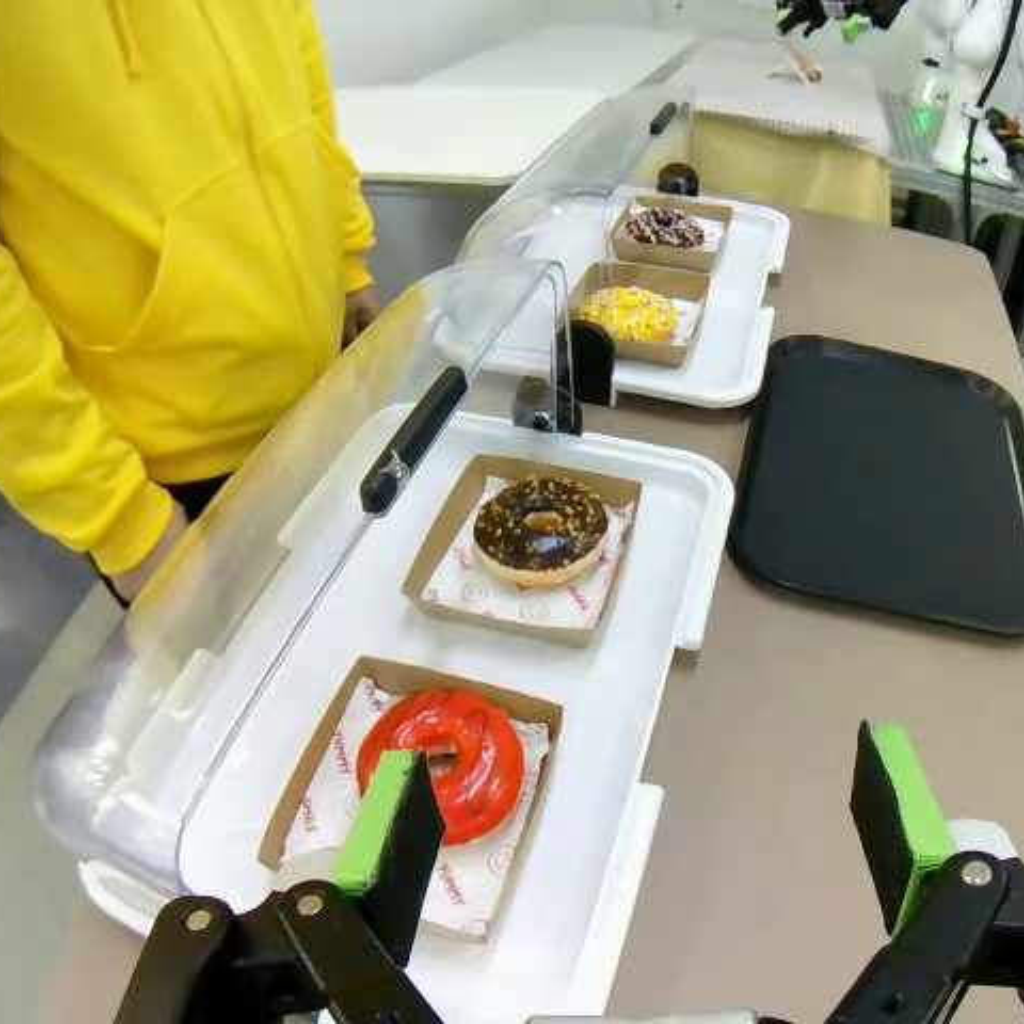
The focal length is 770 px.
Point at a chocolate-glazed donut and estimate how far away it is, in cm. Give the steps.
Location: (545, 528)
Edge pixels: (474, 532), (604, 532)
Apparent span = 604 - 474 = 130 px
Actual span ≈ 9.0 cm
Depth = focal length * actual span / apparent span = 770 * 9.0 / 130 = 53.3 cm
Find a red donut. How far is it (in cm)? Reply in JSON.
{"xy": [453, 724], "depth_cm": 40.4}
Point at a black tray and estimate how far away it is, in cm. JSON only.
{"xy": [886, 489], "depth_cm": 61.0}
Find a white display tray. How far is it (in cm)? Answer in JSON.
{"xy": [724, 372], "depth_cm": 70.4}
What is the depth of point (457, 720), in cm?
40.6
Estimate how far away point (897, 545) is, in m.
0.567
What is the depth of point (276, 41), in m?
0.491
